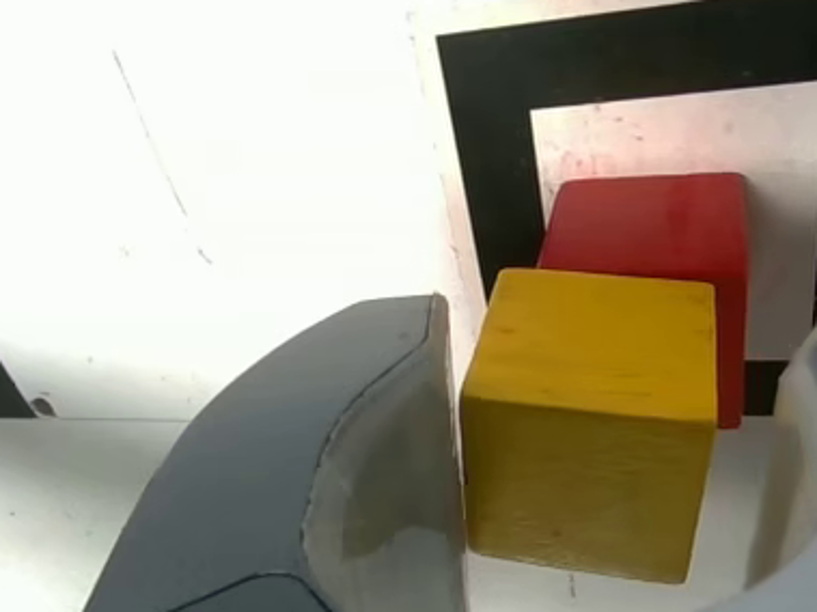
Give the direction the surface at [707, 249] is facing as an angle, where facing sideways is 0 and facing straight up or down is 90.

2°

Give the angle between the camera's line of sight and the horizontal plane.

53°

